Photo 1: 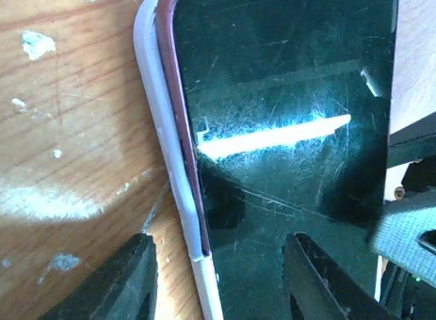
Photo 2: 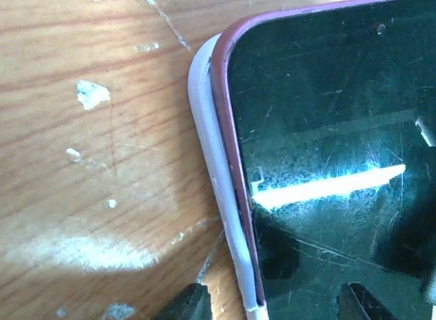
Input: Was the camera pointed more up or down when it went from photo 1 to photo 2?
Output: up
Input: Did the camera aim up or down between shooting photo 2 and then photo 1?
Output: down
